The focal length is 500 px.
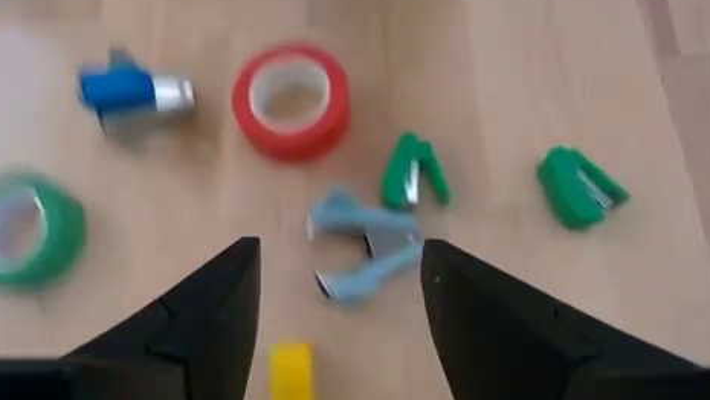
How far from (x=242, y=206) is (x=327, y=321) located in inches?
2.92

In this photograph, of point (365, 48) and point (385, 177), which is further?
point (365, 48)

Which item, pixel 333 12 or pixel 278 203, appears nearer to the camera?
pixel 278 203

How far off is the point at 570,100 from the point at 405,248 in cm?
12.3

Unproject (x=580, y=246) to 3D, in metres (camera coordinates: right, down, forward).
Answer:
(0.105, 0.022, 0.247)

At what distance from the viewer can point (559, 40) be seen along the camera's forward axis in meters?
0.284

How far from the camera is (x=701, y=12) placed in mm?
286

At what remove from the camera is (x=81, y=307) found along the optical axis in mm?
244

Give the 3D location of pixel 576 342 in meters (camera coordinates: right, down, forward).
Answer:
(0.028, 0.018, 0.067)

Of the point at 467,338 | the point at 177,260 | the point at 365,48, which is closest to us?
the point at 467,338

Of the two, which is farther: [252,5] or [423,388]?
[252,5]

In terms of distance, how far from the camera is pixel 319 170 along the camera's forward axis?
0.867 feet

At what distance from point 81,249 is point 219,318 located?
8.79 inches

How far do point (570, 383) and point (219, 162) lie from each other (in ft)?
0.764

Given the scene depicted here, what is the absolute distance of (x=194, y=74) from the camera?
0.288m

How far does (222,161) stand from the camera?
0.268m

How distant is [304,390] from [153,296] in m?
0.093

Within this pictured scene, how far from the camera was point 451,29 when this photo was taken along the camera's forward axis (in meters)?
0.290

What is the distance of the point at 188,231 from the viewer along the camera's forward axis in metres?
0.255

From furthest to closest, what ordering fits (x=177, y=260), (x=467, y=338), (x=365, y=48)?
1. (x=365, y=48)
2. (x=177, y=260)
3. (x=467, y=338)

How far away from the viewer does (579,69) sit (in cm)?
27.8

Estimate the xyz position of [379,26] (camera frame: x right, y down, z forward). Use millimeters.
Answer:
(14, -103, 293)
